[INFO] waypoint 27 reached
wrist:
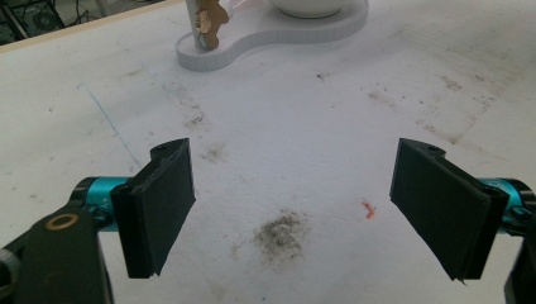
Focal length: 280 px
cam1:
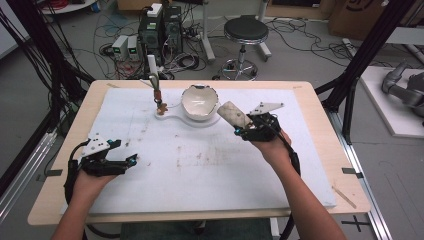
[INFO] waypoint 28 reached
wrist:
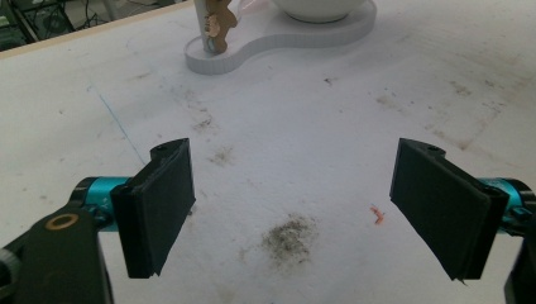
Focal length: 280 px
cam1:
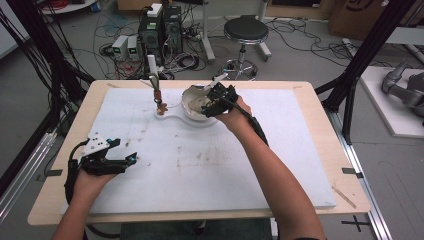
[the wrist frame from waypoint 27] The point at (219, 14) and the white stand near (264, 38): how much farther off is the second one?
About 4.4 centimetres.
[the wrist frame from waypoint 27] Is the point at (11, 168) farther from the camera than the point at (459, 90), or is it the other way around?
The point at (459, 90).
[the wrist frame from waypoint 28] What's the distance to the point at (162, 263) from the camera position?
About 7.9 centimetres.
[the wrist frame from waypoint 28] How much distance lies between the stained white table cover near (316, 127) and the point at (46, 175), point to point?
About 19.3 centimetres.
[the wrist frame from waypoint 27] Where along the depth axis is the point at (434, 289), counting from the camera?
About 13.3 centimetres.
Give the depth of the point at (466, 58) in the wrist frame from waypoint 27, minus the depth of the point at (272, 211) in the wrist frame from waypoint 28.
11.3 centimetres.
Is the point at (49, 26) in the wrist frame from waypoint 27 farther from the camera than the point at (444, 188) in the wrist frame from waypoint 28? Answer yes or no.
Yes.
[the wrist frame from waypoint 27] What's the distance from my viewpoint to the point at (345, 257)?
About 14.4 centimetres.
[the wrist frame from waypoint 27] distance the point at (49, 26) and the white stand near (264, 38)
About 142.6 centimetres.
